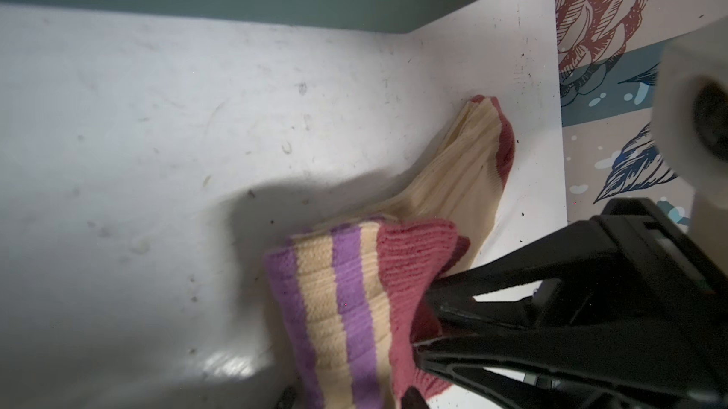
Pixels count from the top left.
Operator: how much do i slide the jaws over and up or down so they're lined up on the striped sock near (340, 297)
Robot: Centering the claw on the striped sock near (340, 297) means moving it 0.2 cm to the left and 3.8 cm up.
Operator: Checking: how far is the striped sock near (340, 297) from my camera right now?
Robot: In camera coordinates, the striped sock near (340, 297) has a depth of 8.1 cm.
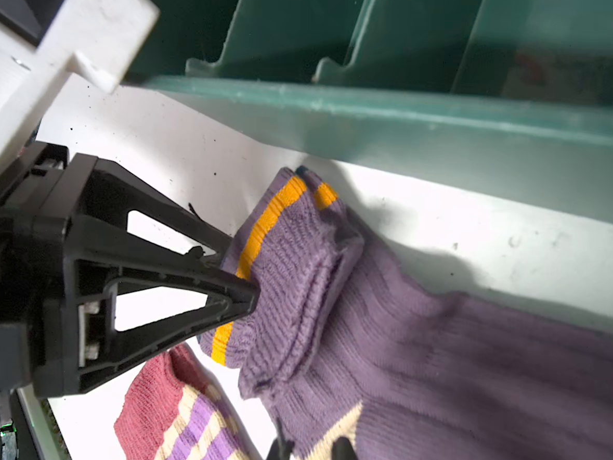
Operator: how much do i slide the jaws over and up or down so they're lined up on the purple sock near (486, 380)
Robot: Centering the claw on the purple sock near (486, 380) means moving it 5.6 cm to the right and 0.6 cm up.
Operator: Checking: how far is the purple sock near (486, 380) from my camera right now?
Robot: In camera coordinates, the purple sock near (486, 380) has a depth of 10.8 cm.
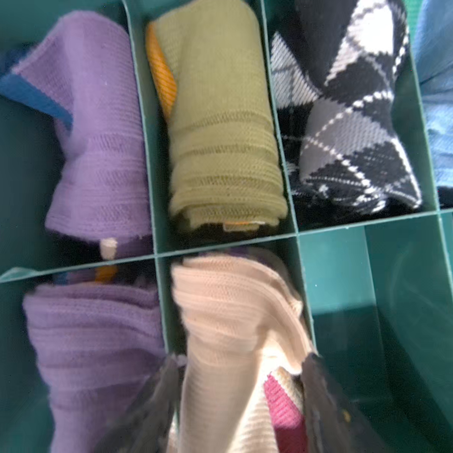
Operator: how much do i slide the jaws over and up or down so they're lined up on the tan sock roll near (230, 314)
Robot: Centering the claw on the tan sock roll near (230, 314) means moving it 0.2 cm to the left and 1.8 cm up.
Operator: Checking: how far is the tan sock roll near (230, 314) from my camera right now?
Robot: In camera coordinates, the tan sock roll near (230, 314) has a depth of 9.3 cm.
